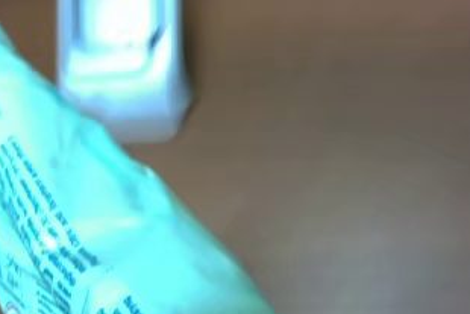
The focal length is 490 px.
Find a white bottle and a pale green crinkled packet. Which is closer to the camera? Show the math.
White bottle: at (122, 75), depth: about 36.1 cm
Pale green crinkled packet: at (135, 307), depth: about 7.6 cm
Compare the depths: 7.6 < 36.1
Closer to the camera: pale green crinkled packet
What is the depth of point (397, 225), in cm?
33.4
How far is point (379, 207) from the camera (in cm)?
34.1
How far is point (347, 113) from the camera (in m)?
0.371
